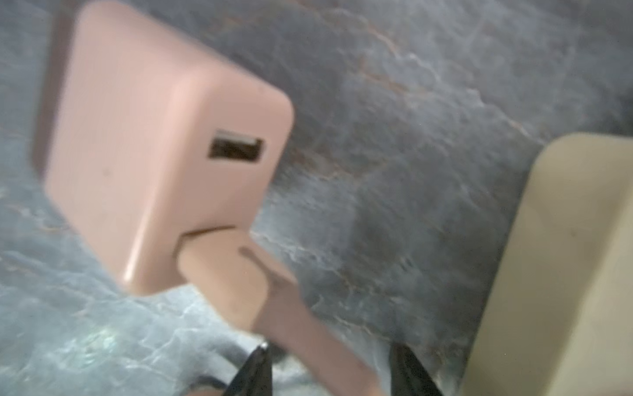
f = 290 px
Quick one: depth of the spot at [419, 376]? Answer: Roughly 0.078 m.
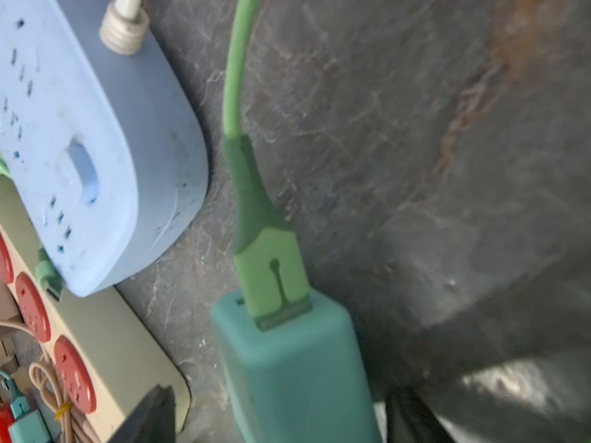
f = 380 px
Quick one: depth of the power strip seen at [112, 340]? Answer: Roughly 0.180 m.
